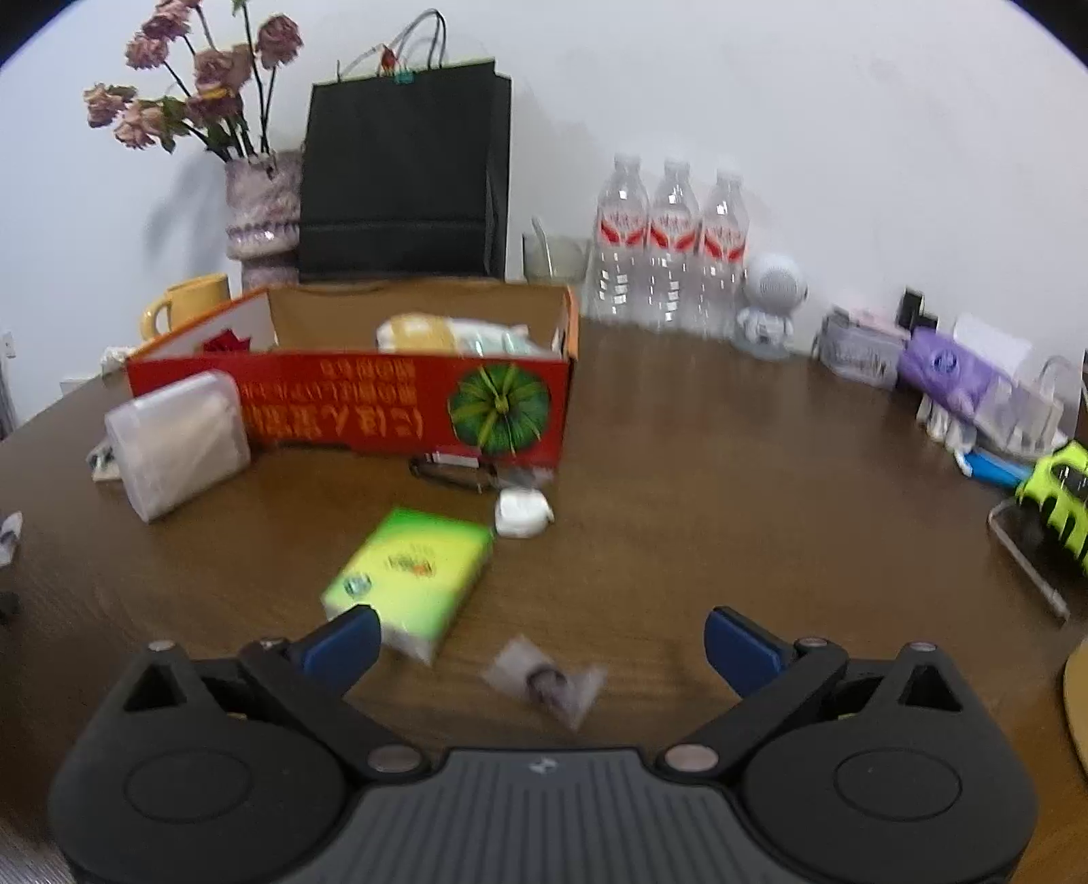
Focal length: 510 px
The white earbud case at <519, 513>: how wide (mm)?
approximately 29 mm
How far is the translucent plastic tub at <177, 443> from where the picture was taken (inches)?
approximately 9.0 in
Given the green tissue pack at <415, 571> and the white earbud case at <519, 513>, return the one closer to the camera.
the green tissue pack
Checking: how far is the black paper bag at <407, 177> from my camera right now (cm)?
approximately 48.5 cm
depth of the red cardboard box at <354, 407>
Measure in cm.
approximately 28.5 cm
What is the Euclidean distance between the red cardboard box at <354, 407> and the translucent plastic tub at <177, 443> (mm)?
approximately 111 mm
